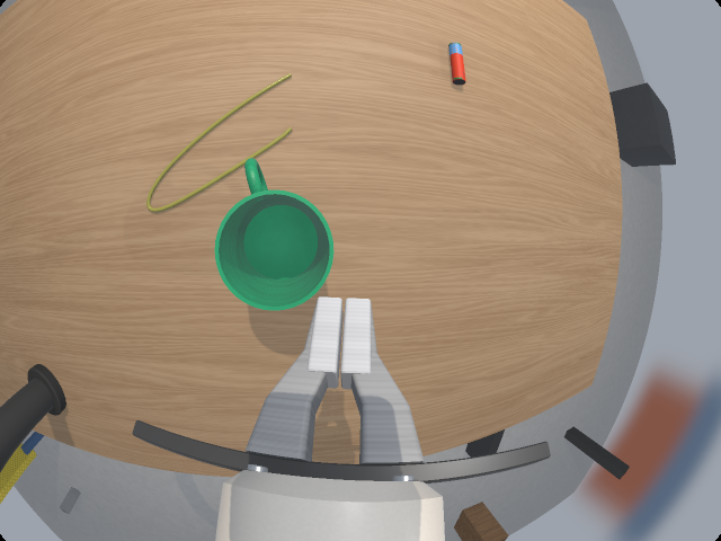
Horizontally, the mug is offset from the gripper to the left.
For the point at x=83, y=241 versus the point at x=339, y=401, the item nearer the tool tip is the point at x=339, y=401.
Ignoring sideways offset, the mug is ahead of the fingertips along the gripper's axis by 15.0 cm.
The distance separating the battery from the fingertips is 35.9 cm.
